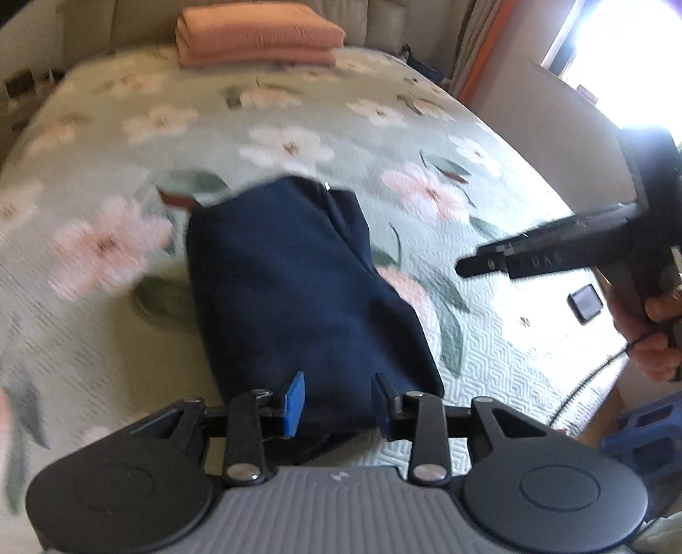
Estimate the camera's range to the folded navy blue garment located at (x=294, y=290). About 31.9 cm
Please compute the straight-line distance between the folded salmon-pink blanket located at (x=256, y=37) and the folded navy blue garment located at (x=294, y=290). About 104.5 cm
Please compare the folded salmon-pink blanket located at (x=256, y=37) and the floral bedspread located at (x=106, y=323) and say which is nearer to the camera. The floral bedspread
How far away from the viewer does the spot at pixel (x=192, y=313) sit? About 36.3 cm
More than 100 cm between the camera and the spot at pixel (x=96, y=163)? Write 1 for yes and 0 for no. 0
